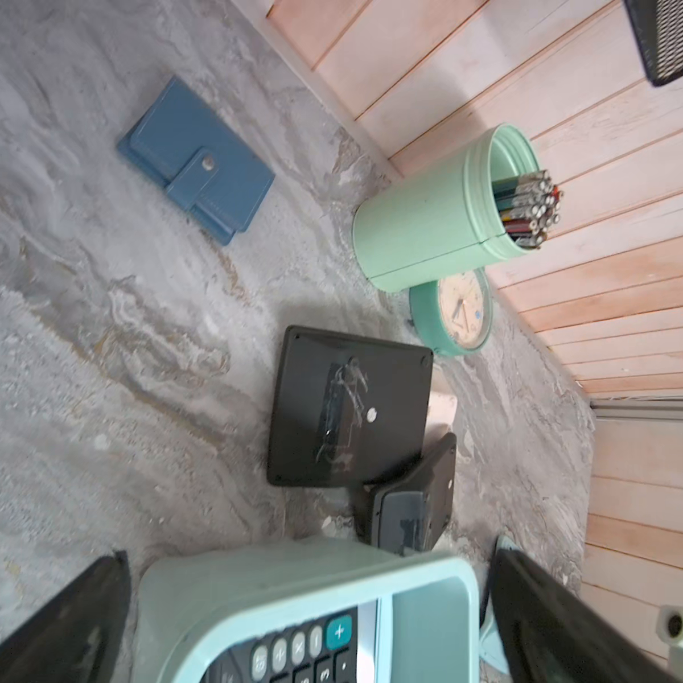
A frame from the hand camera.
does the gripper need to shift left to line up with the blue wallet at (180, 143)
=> Yes.
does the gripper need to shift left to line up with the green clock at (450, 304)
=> No.
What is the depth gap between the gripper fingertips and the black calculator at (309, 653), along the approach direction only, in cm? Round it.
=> 7
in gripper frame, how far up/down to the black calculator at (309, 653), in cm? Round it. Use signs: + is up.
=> -18
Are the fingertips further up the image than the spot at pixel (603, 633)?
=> Yes.
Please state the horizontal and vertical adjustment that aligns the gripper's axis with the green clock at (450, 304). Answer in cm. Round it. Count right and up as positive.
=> [17, -7]
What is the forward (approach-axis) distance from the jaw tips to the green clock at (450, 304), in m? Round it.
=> 0.36
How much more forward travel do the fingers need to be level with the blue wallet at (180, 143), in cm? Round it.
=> 27
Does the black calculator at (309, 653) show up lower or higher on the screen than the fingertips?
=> Lower.
